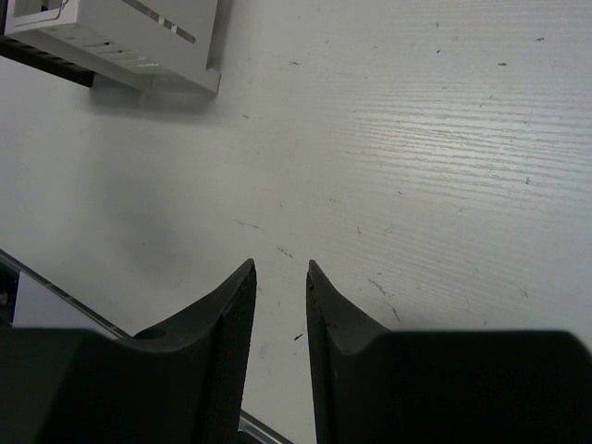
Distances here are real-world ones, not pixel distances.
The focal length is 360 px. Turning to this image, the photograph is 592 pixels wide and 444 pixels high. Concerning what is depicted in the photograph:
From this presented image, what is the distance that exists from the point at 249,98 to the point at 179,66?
6.2cm

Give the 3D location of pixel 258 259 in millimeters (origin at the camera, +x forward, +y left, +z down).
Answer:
(306, 32, 27)

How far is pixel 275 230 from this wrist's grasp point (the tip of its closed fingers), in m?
0.150

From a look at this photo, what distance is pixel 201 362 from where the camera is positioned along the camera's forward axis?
0.062 metres

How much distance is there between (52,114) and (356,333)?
56.9 centimetres

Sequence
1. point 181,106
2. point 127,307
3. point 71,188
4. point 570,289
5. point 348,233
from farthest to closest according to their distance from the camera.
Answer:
point 71,188 → point 127,307 → point 181,106 → point 348,233 → point 570,289

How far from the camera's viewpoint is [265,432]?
0.977 feet

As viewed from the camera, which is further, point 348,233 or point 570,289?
point 348,233

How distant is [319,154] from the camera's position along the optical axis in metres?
0.280

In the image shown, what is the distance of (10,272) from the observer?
53.1 cm

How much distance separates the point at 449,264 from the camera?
0.751 ft

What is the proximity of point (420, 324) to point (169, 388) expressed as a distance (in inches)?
8.41

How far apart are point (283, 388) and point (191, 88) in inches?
11.42

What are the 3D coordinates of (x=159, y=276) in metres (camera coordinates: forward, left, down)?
(0.368, 0.140, 0.049)

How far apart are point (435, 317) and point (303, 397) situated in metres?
0.121

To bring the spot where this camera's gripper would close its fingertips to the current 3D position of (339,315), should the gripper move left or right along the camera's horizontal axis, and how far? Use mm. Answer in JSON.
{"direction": "right", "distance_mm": 17}

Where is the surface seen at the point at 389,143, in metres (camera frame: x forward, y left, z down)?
(0.252, -0.065, -0.058)

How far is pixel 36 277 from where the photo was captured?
0.497 metres

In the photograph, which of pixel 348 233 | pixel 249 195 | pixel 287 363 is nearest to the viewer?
pixel 348 233

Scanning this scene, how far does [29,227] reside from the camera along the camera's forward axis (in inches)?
20.20

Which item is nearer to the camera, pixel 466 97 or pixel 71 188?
pixel 466 97

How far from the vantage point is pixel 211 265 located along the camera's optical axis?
1.092 ft

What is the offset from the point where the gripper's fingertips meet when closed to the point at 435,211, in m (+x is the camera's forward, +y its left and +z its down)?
(0.085, -0.096, -0.027)

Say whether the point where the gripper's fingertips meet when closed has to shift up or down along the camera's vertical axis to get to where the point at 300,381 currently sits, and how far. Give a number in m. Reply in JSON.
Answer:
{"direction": "down", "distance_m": 0.103}

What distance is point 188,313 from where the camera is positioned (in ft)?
0.300
